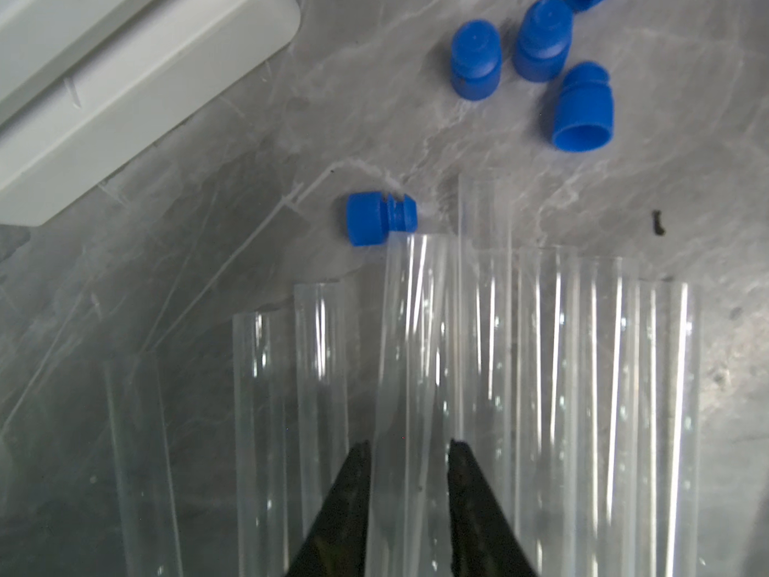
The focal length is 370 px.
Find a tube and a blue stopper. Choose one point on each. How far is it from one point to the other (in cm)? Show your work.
Tube: at (408, 531), depth ~ 11.4 cm
Blue stopper: at (544, 40), depth ~ 9.9 cm
Difference across the image ~ 13.9 cm
Depth difference = 11.4 - 9.9 = 1.5 cm
Total distance = sqrt(difference across the image**2 + depth difference**2) = sqrt(13.9**2 + 1.5**2) = 14.0 cm
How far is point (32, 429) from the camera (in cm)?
14.6
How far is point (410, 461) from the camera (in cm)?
11.5
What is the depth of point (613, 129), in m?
0.099
